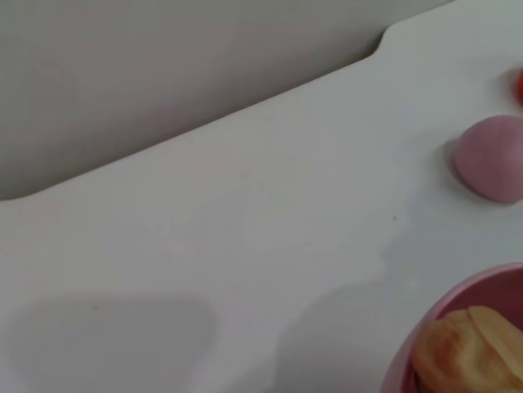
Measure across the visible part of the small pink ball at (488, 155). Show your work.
Actual size ≈ 5.7 cm
Opposite edges: (488, 118), (488, 198)
Size in the image = 198 - 118 = 80 px
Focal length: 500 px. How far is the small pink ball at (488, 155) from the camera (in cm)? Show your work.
Depth = focal length × actual size / size in the image = 500 × 5.7 / 80 = 35.6 cm
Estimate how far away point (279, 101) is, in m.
0.39
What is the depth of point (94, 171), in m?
0.33
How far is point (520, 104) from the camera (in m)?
0.43
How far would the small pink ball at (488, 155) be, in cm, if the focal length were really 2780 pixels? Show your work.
Depth = focal length × actual size / size in the image = 2780 × 5.7 / 80 = 198.1 cm
